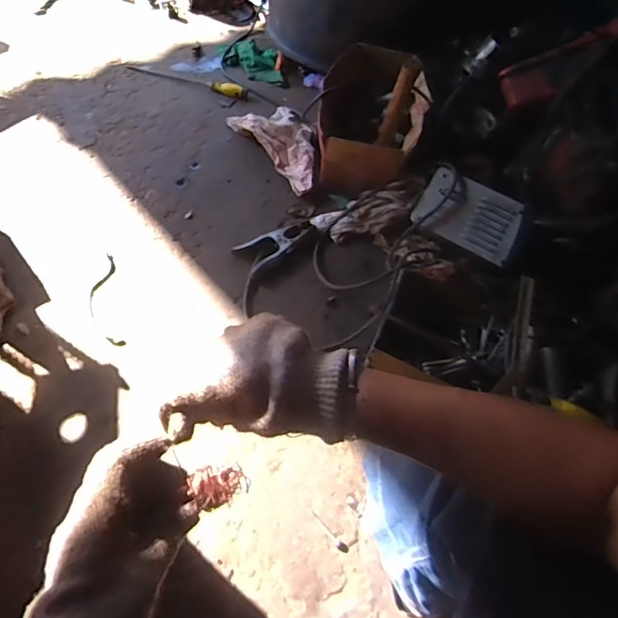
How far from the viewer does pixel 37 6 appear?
1.54m

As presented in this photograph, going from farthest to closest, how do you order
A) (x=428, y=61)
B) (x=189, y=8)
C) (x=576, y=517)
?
(x=189, y=8) > (x=428, y=61) > (x=576, y=517)

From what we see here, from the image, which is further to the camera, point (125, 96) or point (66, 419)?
point (125, 96)

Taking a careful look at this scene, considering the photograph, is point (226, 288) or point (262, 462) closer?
point (262, 462)

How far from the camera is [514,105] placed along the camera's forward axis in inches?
42.46

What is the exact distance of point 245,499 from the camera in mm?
822

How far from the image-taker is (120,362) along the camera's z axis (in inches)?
36.40

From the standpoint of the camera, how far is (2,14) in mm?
1496

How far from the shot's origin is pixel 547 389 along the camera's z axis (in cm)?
83.6

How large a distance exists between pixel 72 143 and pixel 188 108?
322mm

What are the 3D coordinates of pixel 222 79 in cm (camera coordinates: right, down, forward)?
(-25.7, -67.7, 137.5)

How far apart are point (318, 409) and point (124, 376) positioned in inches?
25.16

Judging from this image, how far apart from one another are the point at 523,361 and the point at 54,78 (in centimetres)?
143.7

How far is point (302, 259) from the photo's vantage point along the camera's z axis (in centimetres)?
106.0

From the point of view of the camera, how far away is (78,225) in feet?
3.60

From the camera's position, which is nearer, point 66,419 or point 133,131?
point 66,419

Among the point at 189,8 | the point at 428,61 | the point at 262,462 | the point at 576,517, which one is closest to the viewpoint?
the point at 576,517

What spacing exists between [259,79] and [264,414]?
125.9 cm

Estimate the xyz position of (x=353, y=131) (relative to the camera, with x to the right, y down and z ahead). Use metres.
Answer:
(0.111, -0.466, 1.252)

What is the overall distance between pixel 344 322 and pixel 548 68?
663 millimetres

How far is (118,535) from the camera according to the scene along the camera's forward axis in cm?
31.5

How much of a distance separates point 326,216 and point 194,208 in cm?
31.3

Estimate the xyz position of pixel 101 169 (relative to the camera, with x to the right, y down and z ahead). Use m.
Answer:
(-0.517, -0.349, 1.168)
